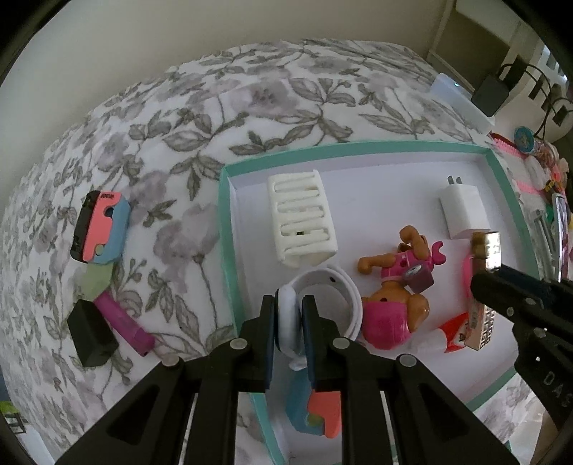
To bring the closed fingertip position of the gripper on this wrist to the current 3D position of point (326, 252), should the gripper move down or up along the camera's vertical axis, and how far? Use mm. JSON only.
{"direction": "up", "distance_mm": 31}

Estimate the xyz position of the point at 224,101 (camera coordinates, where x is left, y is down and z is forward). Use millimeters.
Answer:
(71, -166, 206)

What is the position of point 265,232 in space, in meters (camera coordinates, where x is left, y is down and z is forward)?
(0.014, -0.010, 0.162)

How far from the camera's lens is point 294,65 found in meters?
0.23

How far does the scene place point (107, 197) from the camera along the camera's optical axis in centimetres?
15.8

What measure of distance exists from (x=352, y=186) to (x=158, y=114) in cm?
25.9

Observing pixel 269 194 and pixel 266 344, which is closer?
pixel 266 344

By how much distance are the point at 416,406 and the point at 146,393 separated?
0.09 metres

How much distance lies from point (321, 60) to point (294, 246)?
1.005 feet

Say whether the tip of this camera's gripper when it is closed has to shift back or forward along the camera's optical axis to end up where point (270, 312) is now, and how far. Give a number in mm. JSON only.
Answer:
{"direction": "back", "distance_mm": 27}

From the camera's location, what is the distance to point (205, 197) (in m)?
0.18

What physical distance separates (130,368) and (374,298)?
0.676 ft

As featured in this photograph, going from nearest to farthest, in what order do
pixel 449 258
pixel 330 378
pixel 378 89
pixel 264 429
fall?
pixel 330 378
pixel 264 429
pixel 449 258
pixel 378 89

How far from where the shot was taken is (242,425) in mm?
123

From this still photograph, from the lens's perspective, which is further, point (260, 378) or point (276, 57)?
point (276, 57)

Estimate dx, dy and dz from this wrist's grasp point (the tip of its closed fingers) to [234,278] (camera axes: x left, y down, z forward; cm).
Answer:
(3.2, -1.4, 0.5)

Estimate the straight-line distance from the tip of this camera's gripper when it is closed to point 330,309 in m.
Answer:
0.04

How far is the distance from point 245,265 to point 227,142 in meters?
0.12

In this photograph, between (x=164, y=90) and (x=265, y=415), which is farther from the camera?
(x=164, y=90)

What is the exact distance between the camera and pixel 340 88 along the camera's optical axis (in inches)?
8.07

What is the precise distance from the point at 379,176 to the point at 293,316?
138 mm

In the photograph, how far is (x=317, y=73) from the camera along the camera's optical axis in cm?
22.4

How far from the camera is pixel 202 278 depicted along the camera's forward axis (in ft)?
0.52

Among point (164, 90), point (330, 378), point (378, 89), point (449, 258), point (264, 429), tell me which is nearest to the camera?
point (330, 378)

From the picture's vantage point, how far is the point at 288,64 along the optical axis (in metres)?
0.23

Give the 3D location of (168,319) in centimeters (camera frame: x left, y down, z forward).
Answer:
(9.3, 5.8, 14.9)

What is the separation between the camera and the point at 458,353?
0.415ft
